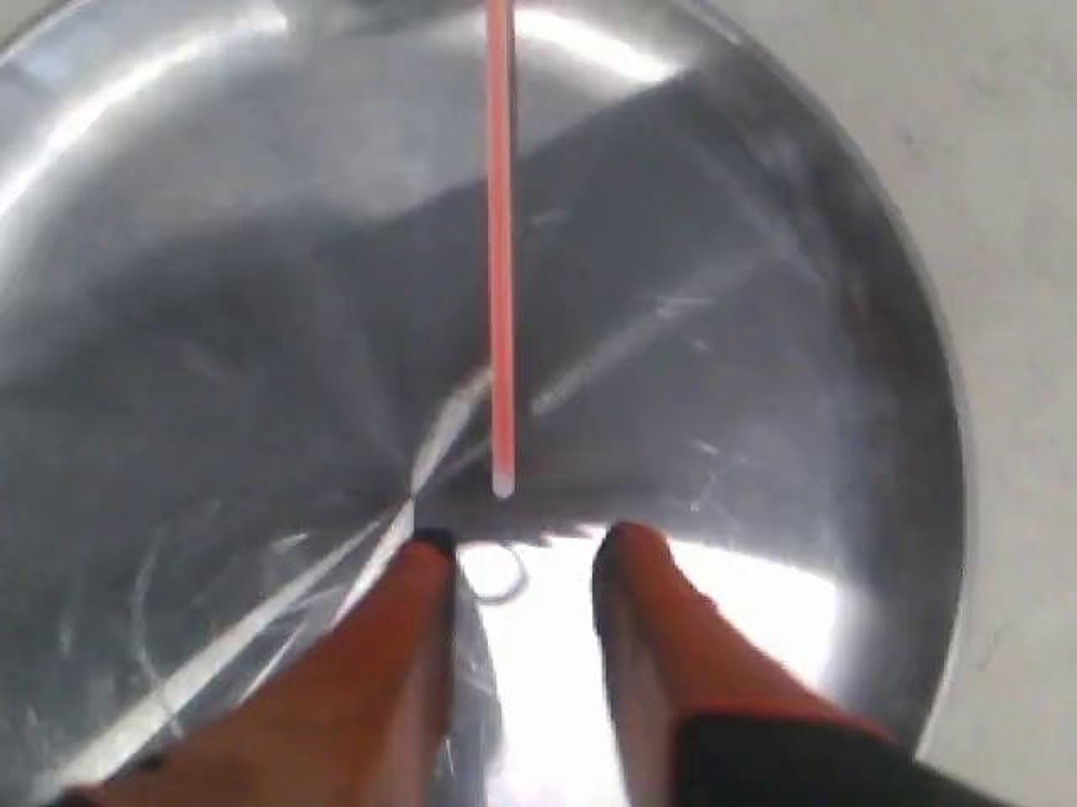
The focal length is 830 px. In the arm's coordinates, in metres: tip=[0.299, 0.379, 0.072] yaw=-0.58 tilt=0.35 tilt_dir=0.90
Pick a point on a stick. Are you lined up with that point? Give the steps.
Stick: at (502, 253)
Spot straight below the gripper: (518, 498)
Gap right in the picture ≈ -0.004 m
Gap up in the picture ≈ 0.057 m
Picture right, in the arm's axes = (cos(yaw), sin(yaw)) = (cos(-0.58), sin(-0.58)) = (0.836, -0.548)
Picture up, in the arm's axes = (-sin(yaw), cos(yaw)) = (0.548, 0.836)
Move = gap right * picture right + gap up * picture up = -0.004 * (0.836, -0.548) + 0.057 * (0.548, 0.836) = (0.028, 0.050) m
Goal = tip + move = (0.299, 0.379) + (0.028, 0.050) = (0.327, 0.429) m
Length of the move = sqrt(0.028^2 + 0.050^2) = 0.057 m
Lined up (within 0.02 m)? 0.057 >= 0.02, so no
